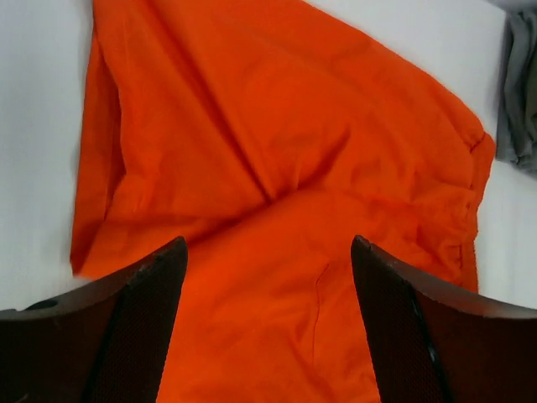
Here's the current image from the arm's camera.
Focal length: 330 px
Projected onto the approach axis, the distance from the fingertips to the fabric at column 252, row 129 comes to sixteen centimetres.
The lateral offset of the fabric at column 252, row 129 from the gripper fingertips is one centimetre left.
